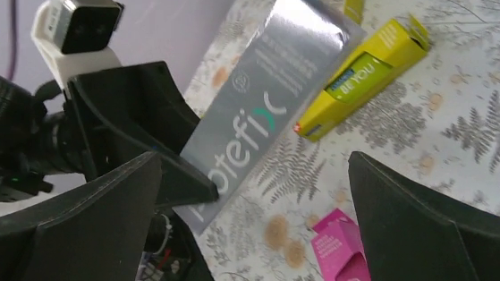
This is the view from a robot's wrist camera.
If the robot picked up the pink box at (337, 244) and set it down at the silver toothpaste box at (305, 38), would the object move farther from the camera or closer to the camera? closer
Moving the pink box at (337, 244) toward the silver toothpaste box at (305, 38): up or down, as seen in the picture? up
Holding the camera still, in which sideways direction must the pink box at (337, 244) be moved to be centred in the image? left
